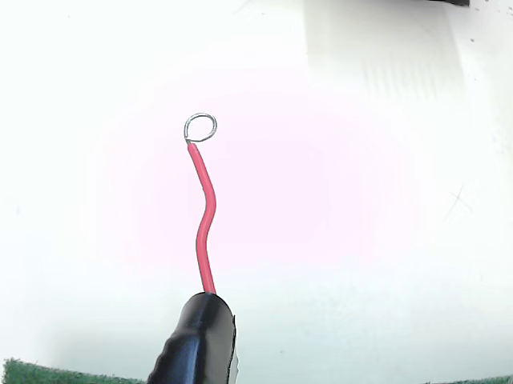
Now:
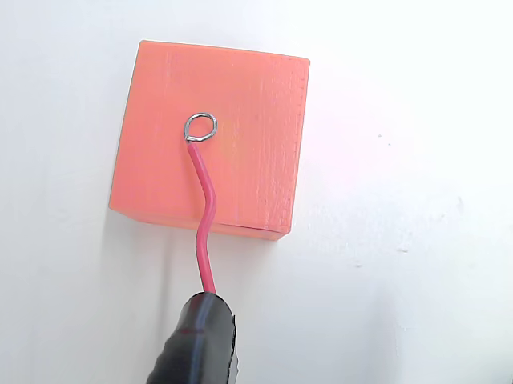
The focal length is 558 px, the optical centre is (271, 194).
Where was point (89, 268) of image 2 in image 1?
out of view
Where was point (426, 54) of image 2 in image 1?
[23, 109]
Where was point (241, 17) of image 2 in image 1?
out of view
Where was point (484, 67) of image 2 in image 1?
[66, 105]
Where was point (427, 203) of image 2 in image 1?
[6, 210]
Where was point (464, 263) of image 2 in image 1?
[30, 252]
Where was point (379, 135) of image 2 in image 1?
out of view
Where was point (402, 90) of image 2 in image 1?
[2, 137]
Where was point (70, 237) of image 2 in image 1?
out of view
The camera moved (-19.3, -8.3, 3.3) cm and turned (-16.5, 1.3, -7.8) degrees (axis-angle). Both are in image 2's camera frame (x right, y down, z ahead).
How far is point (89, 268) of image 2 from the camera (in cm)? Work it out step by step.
In image 1: out of view, so can't triangulate
Estimated depth ≈ 18.8 cm
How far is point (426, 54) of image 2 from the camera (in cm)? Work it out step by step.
In image 1: (23, 109)
Lens distortion: too large to triangulate
Estimated depth ≈ 21.0 cm
